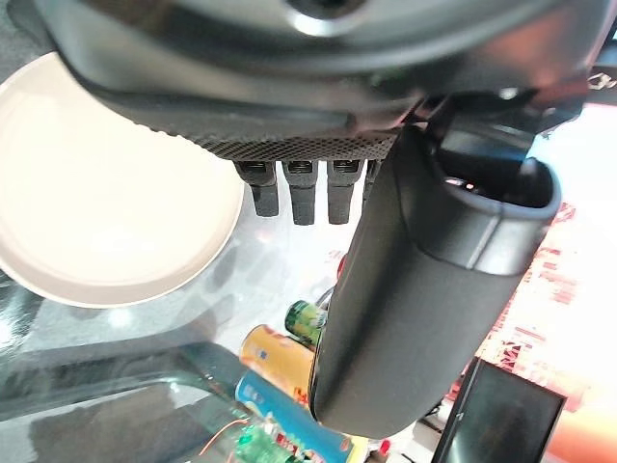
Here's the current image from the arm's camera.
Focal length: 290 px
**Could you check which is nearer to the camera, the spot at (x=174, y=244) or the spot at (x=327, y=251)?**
The spot at (x=174, y=244).

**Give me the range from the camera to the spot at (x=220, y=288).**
Approximately 0.382 metres.

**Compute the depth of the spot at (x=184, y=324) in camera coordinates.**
Approximately 0.357 metres.

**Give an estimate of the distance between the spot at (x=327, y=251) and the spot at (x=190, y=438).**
Approximately 0.372 metres.

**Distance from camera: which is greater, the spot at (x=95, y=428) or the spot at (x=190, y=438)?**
The spot at (x=190, y=438).

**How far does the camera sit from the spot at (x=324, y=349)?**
Approximately 0.087 metres.

